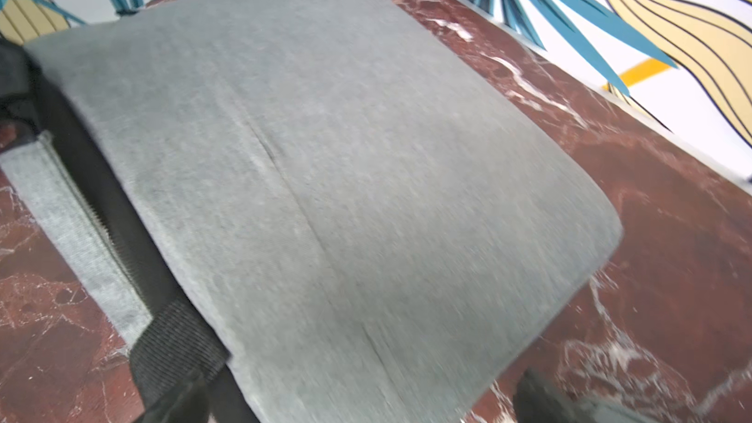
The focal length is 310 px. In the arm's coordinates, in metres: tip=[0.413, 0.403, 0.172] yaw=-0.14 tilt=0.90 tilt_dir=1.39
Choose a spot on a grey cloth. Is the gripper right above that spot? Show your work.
Grey cloth: at (379, 230)
Spot straight below the gripper: (352, 374)
Error right in the picture ≈ 0.015 m
Error up in the picture ≈ 0.082 m
Picture right, in the arm's axes = (cos(yaw), sin(yaw)) = (cos(-0.14), sin(-0.14)) = (0.990, -0.140)
Picture up, in the arm's axes = (-sin(yaw), cos(yaw)) = (0.140, 0.990)
Move = error right × picture right + error up × picture up = 0.015 × (0.990, -0.140) + 0.082 × (0.140, 0.990) = (0.026, 0.079) m
Goal = tip + move = (0.413, 0.403) + (0.026, 0.079) = (0.439, 0.482) m
Length of the move = √(0.026² + 0.079²) = 0.083 m
Lined up (within 0.02 m)? 0.083 ≥ 0.02, so no
